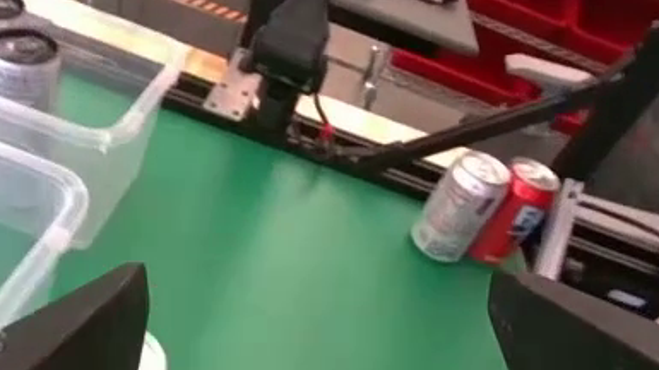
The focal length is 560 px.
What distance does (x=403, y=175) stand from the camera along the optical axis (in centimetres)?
74.8

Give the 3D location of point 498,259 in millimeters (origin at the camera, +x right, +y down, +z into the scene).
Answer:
(199, 89, 681)

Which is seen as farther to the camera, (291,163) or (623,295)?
(623,295)

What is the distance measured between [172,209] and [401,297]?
0.845 feet

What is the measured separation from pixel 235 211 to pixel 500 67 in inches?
92.13

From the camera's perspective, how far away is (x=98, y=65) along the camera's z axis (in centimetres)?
64.5

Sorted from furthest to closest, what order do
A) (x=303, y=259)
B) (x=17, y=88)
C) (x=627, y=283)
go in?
(x=627, y=283)
(x=303, y=259)
(x=17, y=88)

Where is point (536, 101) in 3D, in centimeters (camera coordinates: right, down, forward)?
(23.8, -9.6, 67.2)

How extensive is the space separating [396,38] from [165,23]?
1952mm

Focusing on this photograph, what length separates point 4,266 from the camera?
0.437m

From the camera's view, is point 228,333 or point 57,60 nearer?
point 57,60

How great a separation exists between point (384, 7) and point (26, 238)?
83.9 centimetres

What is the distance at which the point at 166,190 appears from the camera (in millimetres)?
583

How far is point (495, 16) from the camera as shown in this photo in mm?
2560

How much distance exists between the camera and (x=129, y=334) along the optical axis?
9.1cm

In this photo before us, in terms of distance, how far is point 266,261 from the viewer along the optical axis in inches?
22.06

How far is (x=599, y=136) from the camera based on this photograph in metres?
0.668

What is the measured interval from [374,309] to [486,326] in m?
0.131

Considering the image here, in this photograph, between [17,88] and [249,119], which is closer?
[17,88]

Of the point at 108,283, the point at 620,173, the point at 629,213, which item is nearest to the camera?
the point at 108,283

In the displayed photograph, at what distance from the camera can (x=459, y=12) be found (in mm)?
1243

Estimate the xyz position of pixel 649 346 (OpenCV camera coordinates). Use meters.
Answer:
(0.041, 0.021, 0.076)

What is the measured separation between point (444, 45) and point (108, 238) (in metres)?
0.814
